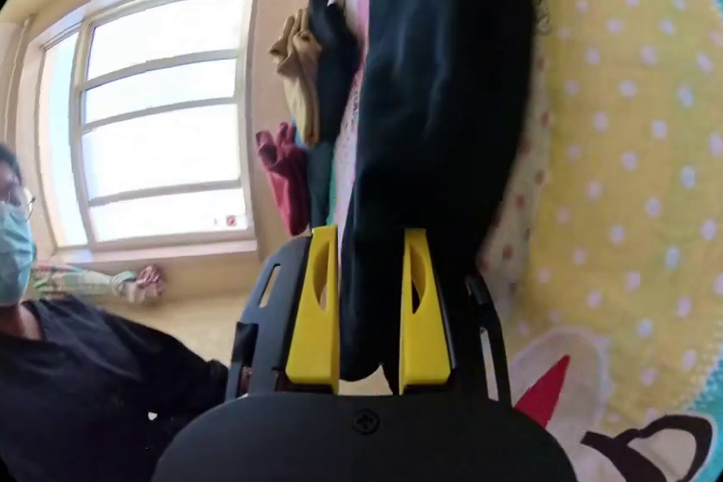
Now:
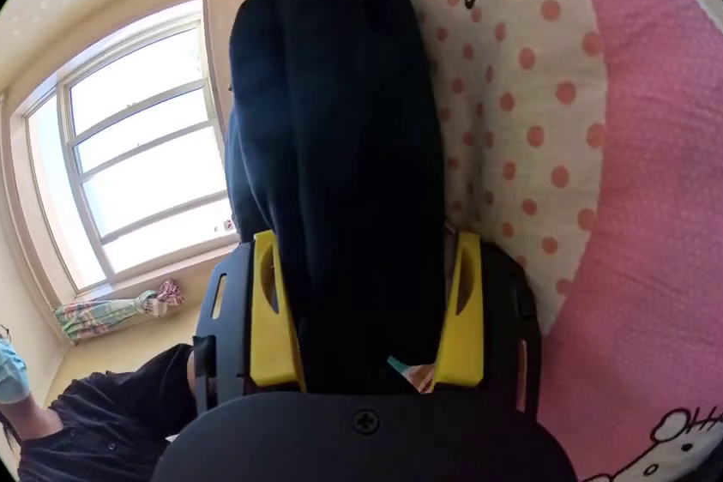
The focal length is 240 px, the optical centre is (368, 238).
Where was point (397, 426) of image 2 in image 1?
on the gripper
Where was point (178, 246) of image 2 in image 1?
[171, 230]
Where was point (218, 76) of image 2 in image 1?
[256, 51]
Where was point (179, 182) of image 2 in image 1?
[186, 159]
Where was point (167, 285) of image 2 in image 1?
[149, 271]
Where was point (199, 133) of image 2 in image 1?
[220, 108]
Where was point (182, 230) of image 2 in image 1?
[178, 213]
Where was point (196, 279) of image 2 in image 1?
[182, 272]
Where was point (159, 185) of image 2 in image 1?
[164, 157]
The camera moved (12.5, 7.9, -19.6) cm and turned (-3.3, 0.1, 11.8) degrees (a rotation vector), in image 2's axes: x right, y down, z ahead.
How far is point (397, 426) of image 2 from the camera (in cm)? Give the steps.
Same point in image 1: it moves with the camera, so can't triangulate
Estimated depth ≈ 4.3 cm
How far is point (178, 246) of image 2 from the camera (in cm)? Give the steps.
Same point in image 1: (171, 230)
Lens distortion: too large to triangulate
Estimated depth ≈ 143.5 cm
